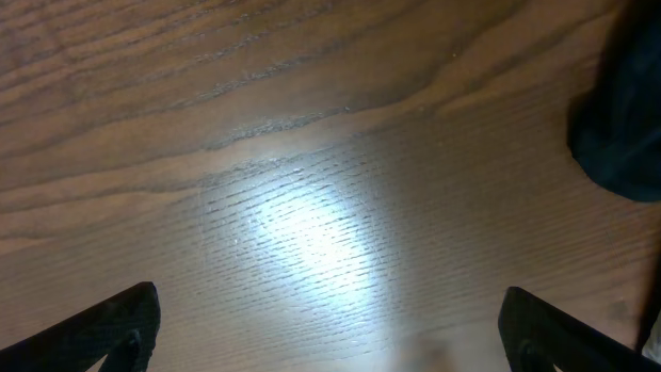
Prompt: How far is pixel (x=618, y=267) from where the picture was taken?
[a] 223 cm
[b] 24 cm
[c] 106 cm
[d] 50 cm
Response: b

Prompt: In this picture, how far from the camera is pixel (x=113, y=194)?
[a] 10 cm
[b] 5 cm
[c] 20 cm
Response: c

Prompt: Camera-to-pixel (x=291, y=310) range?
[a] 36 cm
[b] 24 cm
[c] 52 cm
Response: b

